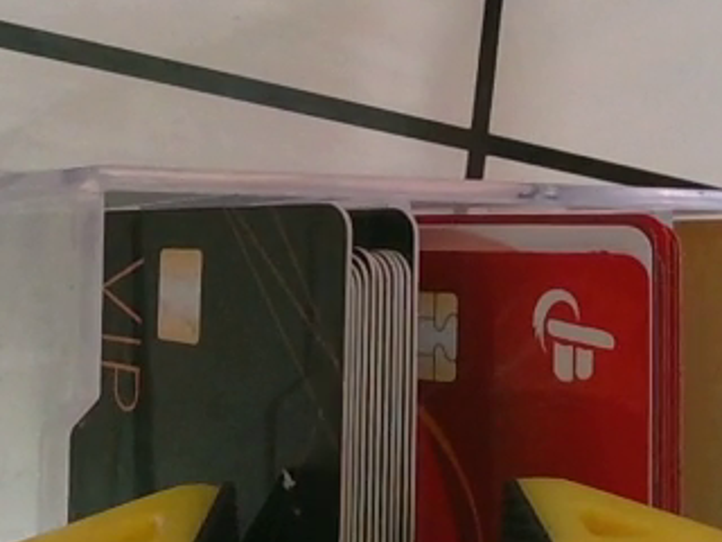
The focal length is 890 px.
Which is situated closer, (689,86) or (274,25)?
(274,25)

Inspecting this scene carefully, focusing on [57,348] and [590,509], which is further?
[57,348]

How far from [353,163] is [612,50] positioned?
0.063 metres

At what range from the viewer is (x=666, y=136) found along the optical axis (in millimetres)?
183

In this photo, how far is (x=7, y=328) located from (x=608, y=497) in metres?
0.087

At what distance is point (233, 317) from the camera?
0.098m

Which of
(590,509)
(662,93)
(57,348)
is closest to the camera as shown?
(590,509)

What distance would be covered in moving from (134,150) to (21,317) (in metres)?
0.030

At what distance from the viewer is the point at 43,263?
0.428ft

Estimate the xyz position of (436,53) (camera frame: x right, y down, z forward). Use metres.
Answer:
(0.014, -0.039, 0.159)

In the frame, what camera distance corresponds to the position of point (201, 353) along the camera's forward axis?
101 mm

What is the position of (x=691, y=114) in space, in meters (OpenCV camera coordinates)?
(0.070, -0.033, 0.186)

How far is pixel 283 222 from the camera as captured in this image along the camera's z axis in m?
0.095

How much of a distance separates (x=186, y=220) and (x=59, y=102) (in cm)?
4.0

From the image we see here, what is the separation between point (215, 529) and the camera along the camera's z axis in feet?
0.274

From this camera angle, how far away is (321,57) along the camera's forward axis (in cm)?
15.0

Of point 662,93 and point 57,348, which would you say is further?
point 662,93

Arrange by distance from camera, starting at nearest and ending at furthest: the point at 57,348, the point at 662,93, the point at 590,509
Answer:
1. the point at 590,509
2. the point at 57,348
3. the point at 662,93

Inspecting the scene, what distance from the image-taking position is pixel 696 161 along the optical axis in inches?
7.34

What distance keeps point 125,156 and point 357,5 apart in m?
0.049

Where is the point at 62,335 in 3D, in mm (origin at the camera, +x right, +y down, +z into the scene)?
(-44, 9, 131)

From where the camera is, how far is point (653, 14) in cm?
18.1

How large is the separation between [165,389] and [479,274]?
0.039 meters
